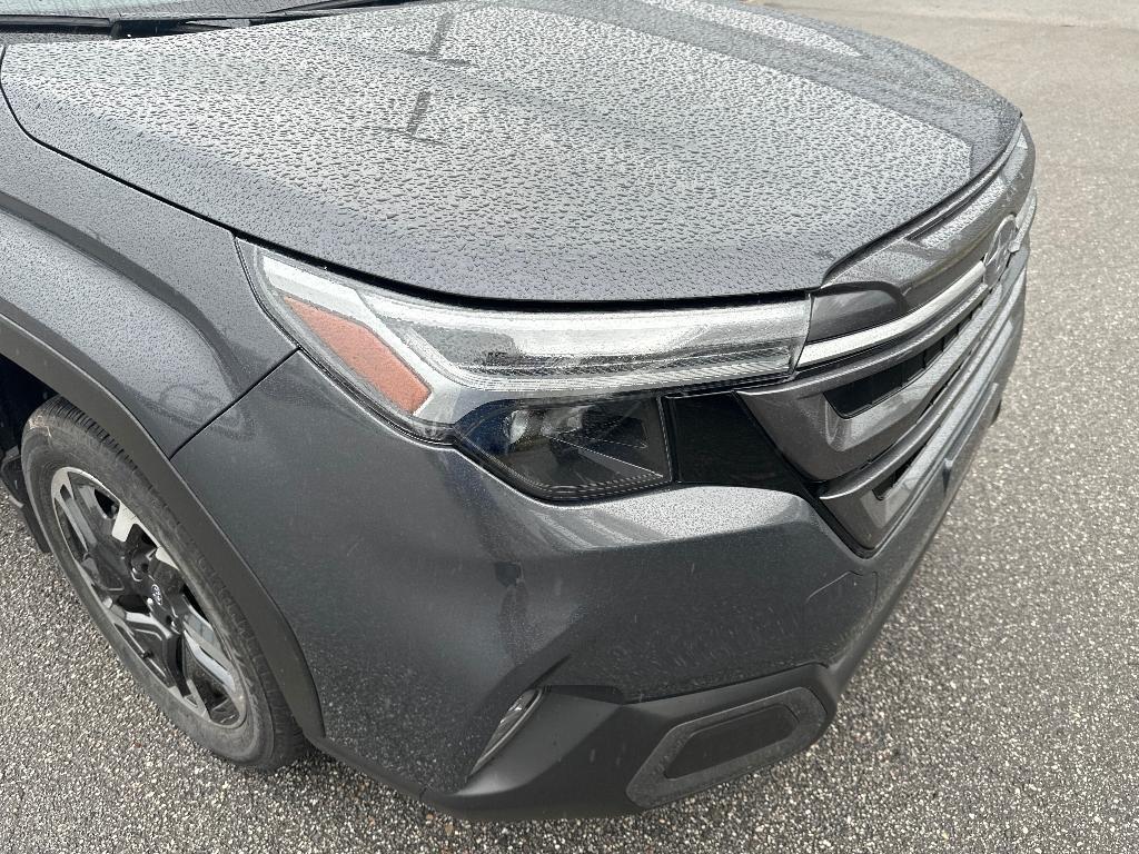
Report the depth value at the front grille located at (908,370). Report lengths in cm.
180 centimetres
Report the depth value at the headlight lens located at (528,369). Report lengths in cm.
157 centimetres
